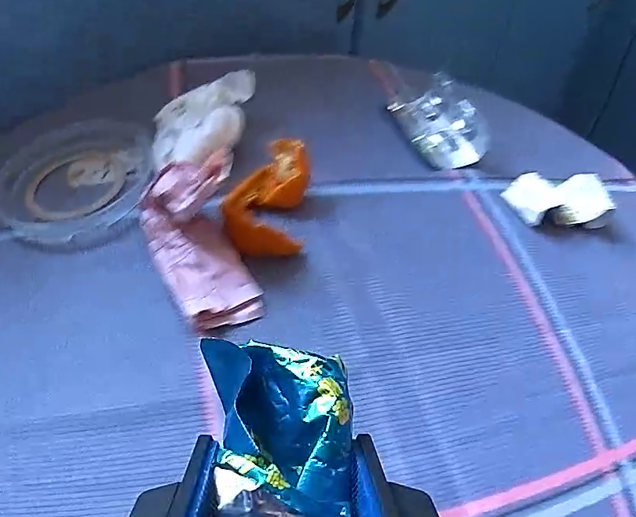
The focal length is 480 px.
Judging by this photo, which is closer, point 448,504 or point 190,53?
point 448,504

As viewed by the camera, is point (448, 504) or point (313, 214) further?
point (313, 214)

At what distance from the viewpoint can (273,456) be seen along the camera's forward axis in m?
0.096

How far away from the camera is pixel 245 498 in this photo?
89mm

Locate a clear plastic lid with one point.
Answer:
(71, 191)

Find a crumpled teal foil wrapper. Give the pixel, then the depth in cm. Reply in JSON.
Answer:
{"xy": [286, 501], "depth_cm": 8.9}

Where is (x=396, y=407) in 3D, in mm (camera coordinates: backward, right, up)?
(-171, 30, -54)

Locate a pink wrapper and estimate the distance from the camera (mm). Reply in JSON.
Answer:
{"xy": [200, 250], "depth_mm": 202}

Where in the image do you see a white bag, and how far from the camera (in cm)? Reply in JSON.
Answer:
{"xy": [204, 120], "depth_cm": 24.2}

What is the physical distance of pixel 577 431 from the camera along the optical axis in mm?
171

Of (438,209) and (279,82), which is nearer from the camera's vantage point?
(438,209)

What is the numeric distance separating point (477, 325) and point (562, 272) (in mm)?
72

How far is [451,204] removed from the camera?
254 millimetres

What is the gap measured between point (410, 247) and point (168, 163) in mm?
121

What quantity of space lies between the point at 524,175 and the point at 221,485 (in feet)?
0.789

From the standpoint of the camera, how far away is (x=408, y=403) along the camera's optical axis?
173mm

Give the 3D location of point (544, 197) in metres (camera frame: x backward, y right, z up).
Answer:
(-0.249, 0.126, 0.038)

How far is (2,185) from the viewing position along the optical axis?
0.231 meters

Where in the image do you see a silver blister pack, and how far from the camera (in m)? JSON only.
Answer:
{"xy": [440, 128], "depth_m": 0.290}

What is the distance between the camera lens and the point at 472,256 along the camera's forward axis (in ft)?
0.753

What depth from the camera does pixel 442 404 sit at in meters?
0.174

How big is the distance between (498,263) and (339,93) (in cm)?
16.5
